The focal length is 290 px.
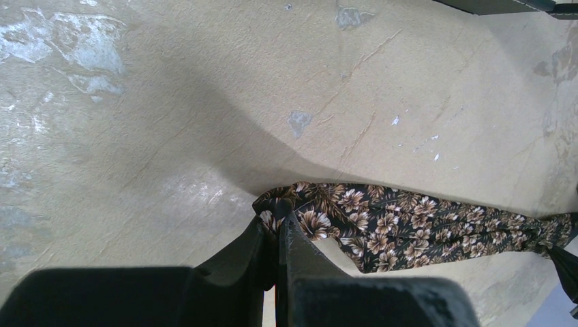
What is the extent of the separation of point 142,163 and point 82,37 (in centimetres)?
6.2

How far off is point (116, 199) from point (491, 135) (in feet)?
1.083

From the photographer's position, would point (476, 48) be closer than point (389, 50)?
No

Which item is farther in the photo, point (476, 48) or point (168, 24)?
point (476, 48)

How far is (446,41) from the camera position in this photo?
21.8cm

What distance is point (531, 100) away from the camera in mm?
304

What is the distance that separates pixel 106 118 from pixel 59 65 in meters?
0.027

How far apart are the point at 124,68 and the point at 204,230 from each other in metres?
0.102

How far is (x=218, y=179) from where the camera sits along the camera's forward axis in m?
0.176

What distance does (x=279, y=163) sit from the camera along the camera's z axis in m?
0.191

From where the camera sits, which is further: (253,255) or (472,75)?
(472,75)

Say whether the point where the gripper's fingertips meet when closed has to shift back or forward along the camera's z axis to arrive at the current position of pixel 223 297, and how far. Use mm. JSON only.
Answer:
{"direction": "back", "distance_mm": 103}

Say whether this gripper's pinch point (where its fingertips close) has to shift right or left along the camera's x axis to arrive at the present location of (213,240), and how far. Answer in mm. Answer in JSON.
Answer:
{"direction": "left", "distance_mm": 44}

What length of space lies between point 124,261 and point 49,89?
0.098m

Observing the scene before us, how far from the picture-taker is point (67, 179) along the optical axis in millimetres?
140

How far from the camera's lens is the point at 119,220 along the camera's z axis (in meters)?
0.158

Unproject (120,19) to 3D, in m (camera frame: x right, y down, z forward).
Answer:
(-0.075, -0.064, 0.127)

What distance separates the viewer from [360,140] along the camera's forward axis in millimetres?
216

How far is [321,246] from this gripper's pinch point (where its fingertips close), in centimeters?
10.0

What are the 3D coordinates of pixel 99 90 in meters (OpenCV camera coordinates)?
(-0.089, -0.034, 0.132)

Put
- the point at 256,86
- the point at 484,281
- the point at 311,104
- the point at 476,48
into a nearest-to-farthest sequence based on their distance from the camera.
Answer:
the point at 256,86 → the point at 311,104 → the point at 476,48 → the point at 484,281

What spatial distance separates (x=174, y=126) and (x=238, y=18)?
2.54 inches

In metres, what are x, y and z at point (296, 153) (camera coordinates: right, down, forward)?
(0.002, -0.008, 0.194)

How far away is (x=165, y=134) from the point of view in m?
0.153

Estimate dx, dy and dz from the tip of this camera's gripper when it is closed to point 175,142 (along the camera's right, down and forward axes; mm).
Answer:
(-55, -38, 8)

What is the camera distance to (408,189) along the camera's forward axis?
0.265m

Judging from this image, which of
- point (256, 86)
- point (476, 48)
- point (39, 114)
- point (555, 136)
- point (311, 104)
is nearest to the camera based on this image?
point (39, 114)
